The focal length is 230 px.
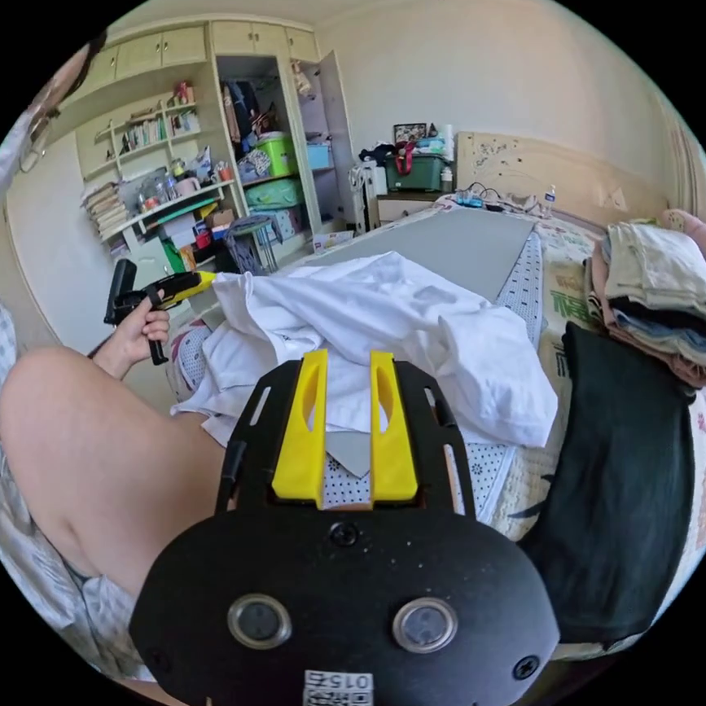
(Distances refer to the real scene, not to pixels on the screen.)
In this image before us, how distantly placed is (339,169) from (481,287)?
3.790 m

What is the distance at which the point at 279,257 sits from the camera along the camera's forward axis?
2995mm

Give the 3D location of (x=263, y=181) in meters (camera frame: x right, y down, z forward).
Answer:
(-1.195, -2.322, 2.512)

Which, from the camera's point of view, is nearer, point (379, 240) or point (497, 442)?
point (497, 442)

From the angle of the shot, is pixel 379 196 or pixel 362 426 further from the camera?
pixel 379 196

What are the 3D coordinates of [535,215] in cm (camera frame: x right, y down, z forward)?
(174.3, -132.8, 157.5)

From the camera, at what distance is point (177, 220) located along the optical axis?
80.73 inches

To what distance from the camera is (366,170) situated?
2307 mm

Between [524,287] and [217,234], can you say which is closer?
[524,287]

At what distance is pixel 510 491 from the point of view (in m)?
0.209

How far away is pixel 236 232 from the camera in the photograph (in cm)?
197.2

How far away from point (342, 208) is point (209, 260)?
2359 mm

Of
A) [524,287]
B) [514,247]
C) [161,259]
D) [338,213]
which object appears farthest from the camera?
[338,213]

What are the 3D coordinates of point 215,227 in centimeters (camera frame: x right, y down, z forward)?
(-168.8, -156.5, 233.2)

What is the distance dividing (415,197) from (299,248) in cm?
180.4

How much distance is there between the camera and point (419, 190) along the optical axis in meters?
2.398

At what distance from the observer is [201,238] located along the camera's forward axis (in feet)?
8.086

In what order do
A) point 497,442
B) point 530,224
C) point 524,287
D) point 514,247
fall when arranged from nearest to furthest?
point 497,442
point 524,287
point 514,247
point 530,224

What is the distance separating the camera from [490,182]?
2.013 m

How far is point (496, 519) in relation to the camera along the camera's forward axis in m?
0.191

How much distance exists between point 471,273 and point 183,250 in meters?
3.146

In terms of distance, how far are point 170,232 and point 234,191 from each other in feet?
3.039

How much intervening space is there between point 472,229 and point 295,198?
281.5cm
